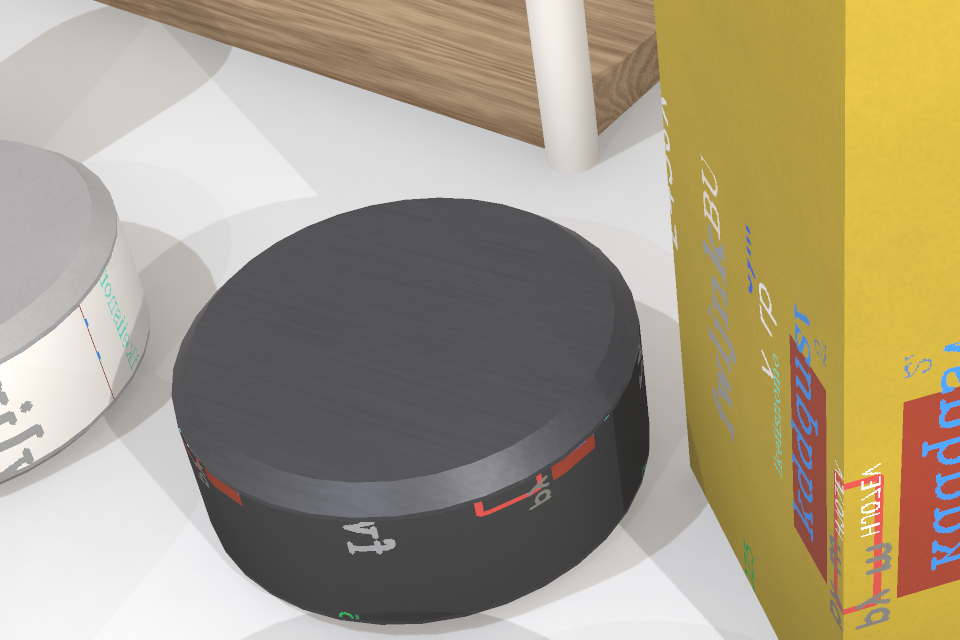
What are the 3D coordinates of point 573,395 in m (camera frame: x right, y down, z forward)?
(0.016, 0.013, 0.286)

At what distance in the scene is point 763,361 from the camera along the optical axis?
0.25 metres

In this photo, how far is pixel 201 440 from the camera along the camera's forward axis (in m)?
0.29

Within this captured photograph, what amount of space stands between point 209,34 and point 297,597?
21.3 centimetres

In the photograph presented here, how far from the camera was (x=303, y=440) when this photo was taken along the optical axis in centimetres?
28.7

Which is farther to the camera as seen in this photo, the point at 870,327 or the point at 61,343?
the point at 61,343

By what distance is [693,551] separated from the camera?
0.994 feet

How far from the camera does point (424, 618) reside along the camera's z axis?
292mm

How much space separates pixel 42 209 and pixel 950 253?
0.21 metres

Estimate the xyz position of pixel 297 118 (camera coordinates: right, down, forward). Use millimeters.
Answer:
(-46, -50, 428)

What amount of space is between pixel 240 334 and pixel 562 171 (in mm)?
111

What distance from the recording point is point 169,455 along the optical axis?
1.116 feet

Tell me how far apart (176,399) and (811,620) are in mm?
118

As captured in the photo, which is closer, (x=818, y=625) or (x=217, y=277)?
(x=818, y=625)

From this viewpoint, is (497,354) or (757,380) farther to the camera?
(497,354)

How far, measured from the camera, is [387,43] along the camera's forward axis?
423mm

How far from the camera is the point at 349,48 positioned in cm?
42.8
